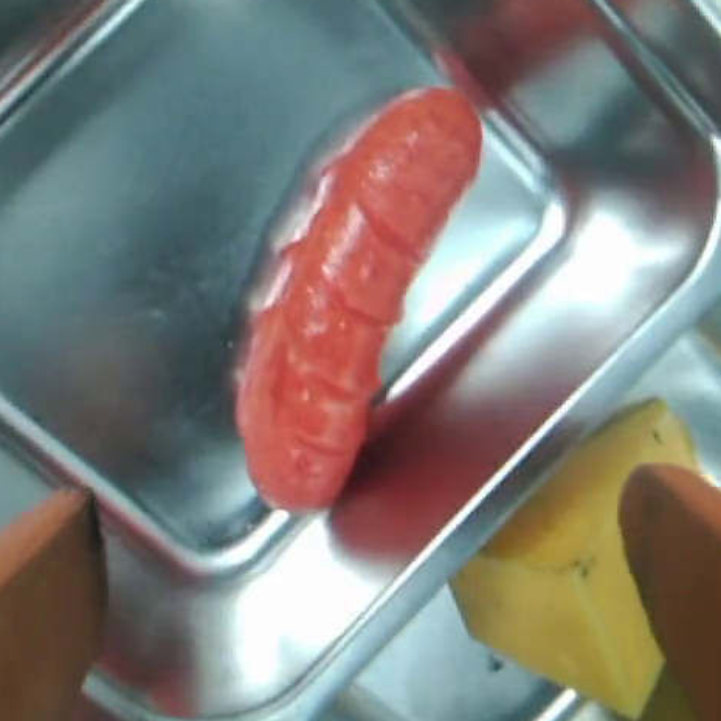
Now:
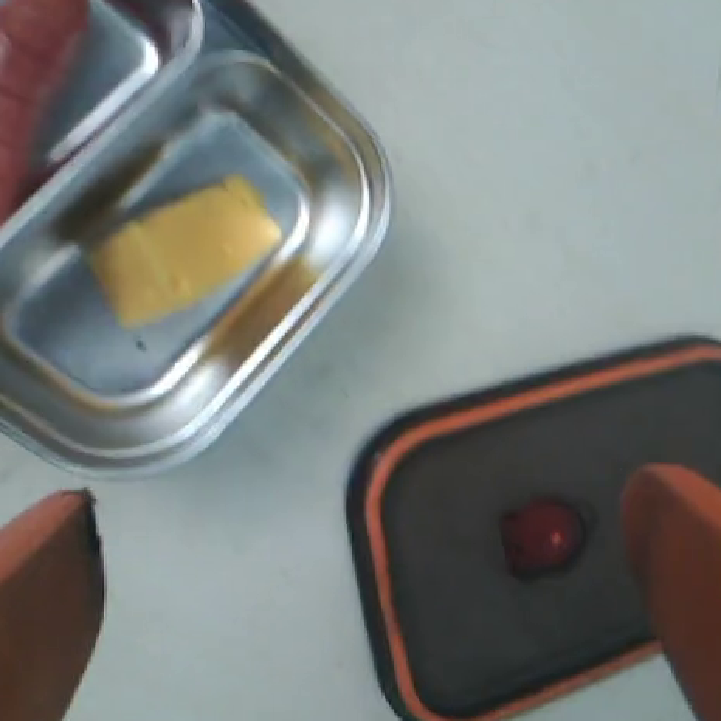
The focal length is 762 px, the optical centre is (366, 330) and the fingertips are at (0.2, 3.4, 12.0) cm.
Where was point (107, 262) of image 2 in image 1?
[477, 575]
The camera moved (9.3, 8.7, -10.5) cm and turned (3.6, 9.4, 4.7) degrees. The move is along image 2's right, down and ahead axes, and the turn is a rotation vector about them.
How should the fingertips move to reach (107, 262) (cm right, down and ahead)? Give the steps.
Same point in image 1: (477, 575)
Lens distortion: small
Without the rotation = (477, 575) rotated by (-3.6, -9.4, -4.7) degrees = (374, 621)
Shift in y = 621 - 262 = 359 px
Pixels from centre = 621 - 330 = 291 px
Depth = (focal length × move down - pixels from centre × move ahead) / shift = (762 × 8.7 - 291 × (-10.5)) / 359 = (6629.4 - (-3055.5)) / 359 = 9684.9 / 359 = 27.0 cm
Right of the camera = (x - centre x) × depth / focal length = (107 - 366) × 27.0 / 762 = -9.2 cm
Down from the camera = (y - centre y) × depth / focal length = (262 - 330) × 27.0 / 762 = -2.4 cm
From the fingertips = (right, down, depth) - fingertips = (-9.2, -2.4, 27.0) - (0.2, 3.4, 12.0) = (-9.4, -5.8, 15.0) cm
Would closing now pinch that exact spot? no
